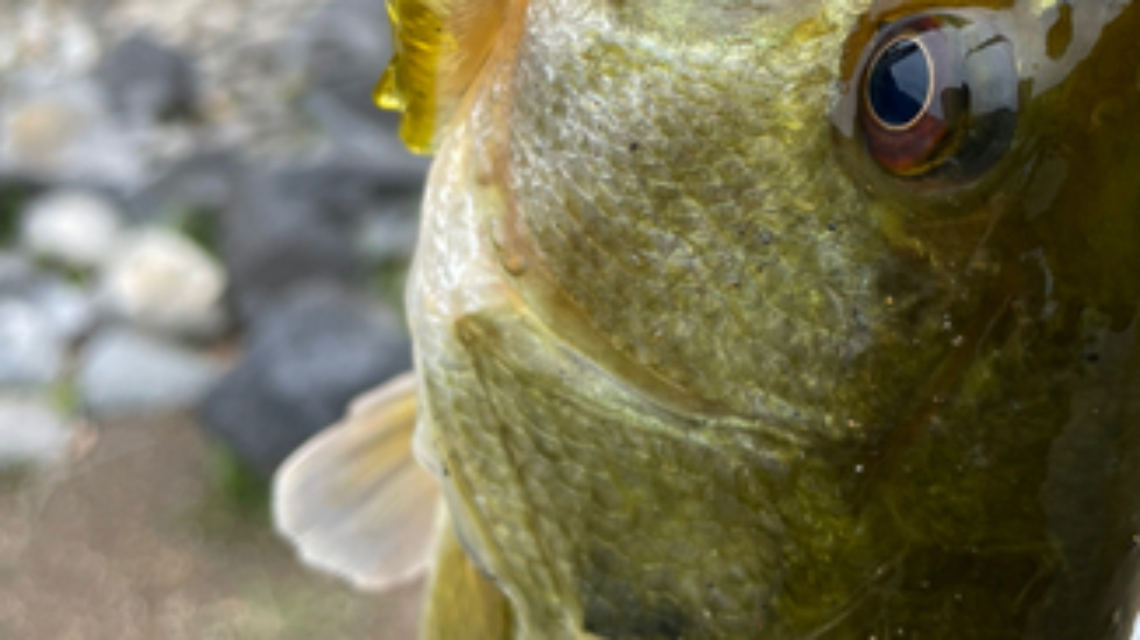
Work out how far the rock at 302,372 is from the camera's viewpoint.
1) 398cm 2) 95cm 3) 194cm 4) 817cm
3)
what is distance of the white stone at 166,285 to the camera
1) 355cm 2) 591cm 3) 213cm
3)
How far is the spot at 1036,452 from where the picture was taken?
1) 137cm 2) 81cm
2)
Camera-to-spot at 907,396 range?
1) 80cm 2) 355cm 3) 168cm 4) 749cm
1)
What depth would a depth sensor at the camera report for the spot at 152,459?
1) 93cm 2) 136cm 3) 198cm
3)
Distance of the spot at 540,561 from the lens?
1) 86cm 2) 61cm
1)
